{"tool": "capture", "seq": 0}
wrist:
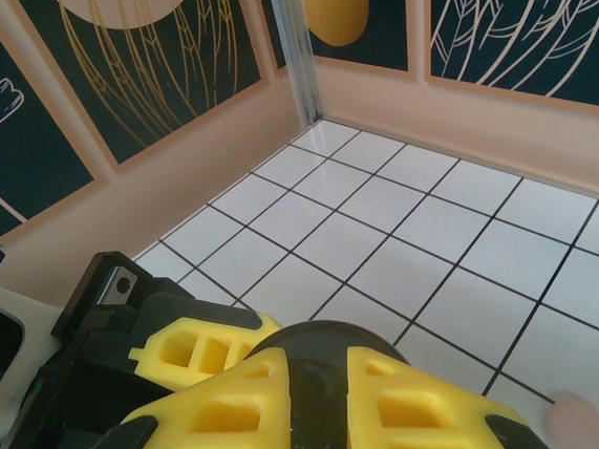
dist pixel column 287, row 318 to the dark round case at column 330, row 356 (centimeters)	42.1
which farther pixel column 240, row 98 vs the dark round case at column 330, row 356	pixel column 240, row 98
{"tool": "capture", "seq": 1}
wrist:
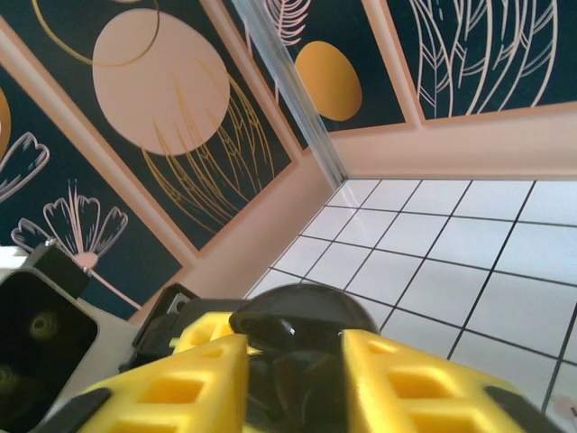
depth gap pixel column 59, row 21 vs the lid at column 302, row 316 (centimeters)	44.4
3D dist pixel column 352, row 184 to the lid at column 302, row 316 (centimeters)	77.5
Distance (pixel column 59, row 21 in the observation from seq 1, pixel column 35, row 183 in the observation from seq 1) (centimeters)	25.2
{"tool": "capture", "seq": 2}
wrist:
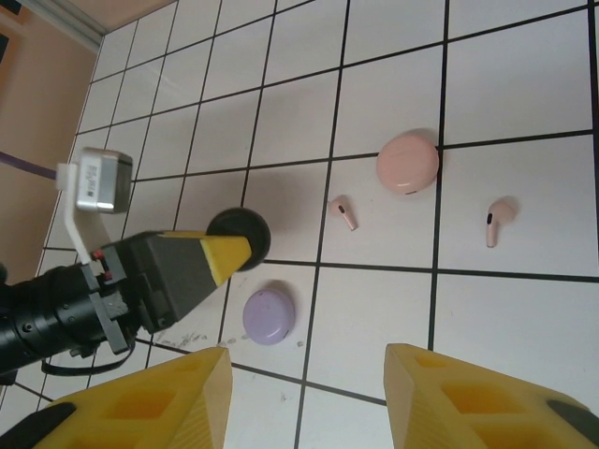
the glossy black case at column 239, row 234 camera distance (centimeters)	27.6
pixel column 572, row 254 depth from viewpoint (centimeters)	23.5
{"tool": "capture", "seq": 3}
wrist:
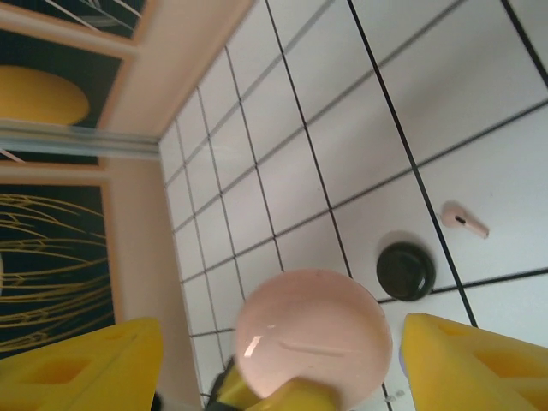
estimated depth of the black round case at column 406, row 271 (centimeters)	27.2
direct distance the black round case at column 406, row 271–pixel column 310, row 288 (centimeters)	19.9
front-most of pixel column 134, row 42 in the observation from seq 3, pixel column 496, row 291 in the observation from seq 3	pixel column 496, row 291 in the observation from seq 3
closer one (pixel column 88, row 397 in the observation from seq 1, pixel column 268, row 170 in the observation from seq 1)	pixel column 88, row 397 in the observation from seq 1
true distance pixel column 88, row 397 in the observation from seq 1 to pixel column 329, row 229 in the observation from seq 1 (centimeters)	70.5
